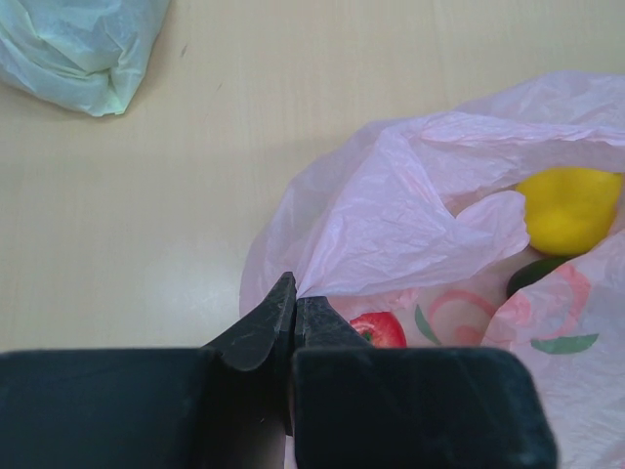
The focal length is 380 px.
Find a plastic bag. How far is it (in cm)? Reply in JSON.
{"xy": [74, 53], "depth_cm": 30.7}
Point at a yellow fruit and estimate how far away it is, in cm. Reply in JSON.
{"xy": [569, 200], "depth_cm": 27.3}
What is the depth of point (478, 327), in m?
0.317
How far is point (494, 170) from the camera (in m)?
0.193
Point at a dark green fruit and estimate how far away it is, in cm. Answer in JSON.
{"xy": [534, 271], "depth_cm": 30.1}
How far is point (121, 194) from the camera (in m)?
0.340
